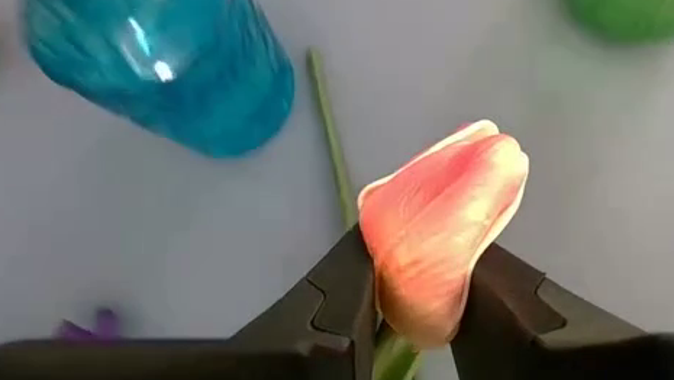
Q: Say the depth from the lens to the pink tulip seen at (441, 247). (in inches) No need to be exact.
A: 3in.
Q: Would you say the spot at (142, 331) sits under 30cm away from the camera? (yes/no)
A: Yes.
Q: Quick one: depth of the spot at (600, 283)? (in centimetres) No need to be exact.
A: 18cm.
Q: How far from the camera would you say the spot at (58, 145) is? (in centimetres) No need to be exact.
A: 22cm.
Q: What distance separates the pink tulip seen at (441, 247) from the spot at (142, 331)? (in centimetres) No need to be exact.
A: 16cm.
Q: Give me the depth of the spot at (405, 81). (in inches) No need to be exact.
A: 8in.
